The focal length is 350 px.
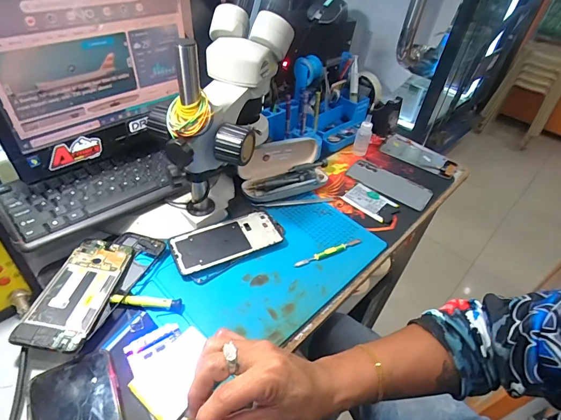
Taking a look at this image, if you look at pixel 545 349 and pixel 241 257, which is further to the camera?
pixel 241 257

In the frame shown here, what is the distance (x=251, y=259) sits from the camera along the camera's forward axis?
19.58 inches

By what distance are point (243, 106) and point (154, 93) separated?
13.5 centimetres

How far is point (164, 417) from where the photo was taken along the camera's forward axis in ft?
1.125

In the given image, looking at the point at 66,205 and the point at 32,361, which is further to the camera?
the point at 66,205

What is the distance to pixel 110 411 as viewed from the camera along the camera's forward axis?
342 millimetres

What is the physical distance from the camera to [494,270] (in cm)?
145.9

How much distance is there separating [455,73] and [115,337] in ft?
7.328

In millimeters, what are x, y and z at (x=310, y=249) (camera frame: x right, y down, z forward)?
(46, 61, 533)

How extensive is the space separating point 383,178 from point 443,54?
154.4cm

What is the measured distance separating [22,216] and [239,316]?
1.007 feet

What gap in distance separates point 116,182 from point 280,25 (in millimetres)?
328

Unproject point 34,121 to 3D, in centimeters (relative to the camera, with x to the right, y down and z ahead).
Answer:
(-30.1, -10.8, 42.5)

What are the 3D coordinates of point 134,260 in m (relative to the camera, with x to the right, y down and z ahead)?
(-0.203, 0.070, 0.483)

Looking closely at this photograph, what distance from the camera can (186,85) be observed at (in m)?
0.404

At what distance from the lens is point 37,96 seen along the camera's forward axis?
0.414 m

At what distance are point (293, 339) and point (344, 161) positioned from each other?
40.5 cm

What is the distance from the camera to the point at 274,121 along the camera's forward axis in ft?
2.269

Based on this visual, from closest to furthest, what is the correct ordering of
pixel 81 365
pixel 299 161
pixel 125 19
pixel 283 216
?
pixel 81 365 < pixel 125 19 < pixel 283 216 < pixel 299 161

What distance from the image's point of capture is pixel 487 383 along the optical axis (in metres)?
0.373

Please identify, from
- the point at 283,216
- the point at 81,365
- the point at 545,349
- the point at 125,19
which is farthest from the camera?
the point at 283,216

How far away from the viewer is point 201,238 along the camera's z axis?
511mm
